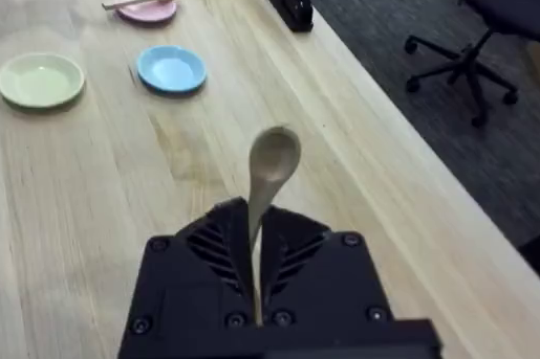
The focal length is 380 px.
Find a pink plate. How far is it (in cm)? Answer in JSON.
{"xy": [155, 10], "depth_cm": 50.2}
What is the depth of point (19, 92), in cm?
37.7
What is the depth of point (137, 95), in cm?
41.7
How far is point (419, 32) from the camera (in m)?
2.42
